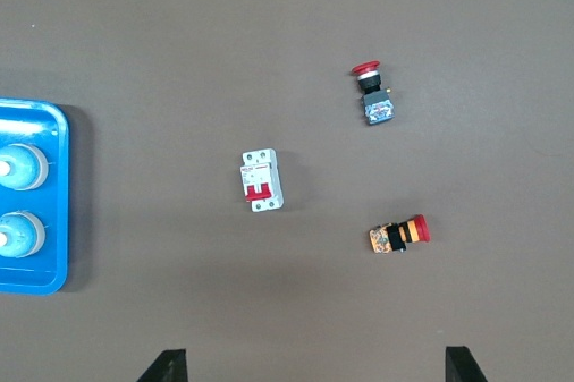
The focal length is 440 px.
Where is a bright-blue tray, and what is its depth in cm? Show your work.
Position in the image: (8, 120)
Endpoints: (24, 100), (24, 293)
Size in pixels = 293 - 100 = 193 px
Actual size ≈ 26.2 cm
Distance = focal length · actual size / size in pixels = 440 · 26.2 / 193 = 59.7 cm
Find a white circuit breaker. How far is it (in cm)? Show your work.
Position in the image: (260, 176)
Endpoints: (256, 151), (266, 209)
Size in pixels = √((266 - 256)² + (209 - 151)²) = 59 px
Actual size ≈ 7.5 cm
Distance = focal length · actual size / size in pixels = 440 · 7.5 / 59 = 55.9 cm
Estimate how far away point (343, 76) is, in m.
0.590
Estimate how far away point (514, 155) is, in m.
0.597
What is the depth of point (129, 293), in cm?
62.8
